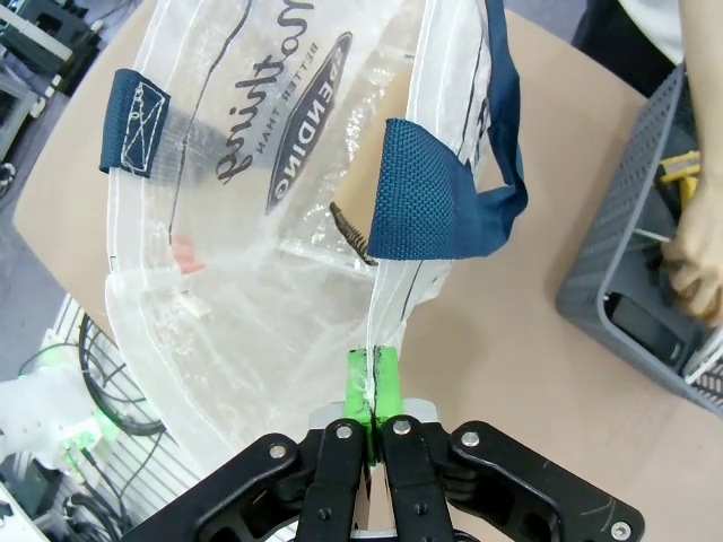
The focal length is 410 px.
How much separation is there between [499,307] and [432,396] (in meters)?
0.111

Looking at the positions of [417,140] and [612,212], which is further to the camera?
[612,212]

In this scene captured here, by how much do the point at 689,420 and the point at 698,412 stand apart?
16 mm

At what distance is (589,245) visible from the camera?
353mm

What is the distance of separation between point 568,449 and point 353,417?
14.49 inches

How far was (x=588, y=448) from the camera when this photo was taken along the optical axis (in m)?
0.368

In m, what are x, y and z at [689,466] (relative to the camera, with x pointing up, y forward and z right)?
(-0.232, 0.346, 0.403)

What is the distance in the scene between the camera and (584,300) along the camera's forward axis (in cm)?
29.5

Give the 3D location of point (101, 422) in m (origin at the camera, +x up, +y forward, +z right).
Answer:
(-0.247, 0.571, -0.448)

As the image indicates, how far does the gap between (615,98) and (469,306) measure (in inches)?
11.86

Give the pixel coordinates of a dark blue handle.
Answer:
(435,198)

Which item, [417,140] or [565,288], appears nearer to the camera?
[417,140]

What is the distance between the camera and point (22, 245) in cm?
152.2

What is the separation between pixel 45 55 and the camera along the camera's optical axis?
144.4cm

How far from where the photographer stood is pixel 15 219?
0.476 m

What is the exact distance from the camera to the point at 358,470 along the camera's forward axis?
88 millimetres

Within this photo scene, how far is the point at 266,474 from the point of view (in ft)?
0.287

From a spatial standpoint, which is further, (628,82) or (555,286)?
(628,82)
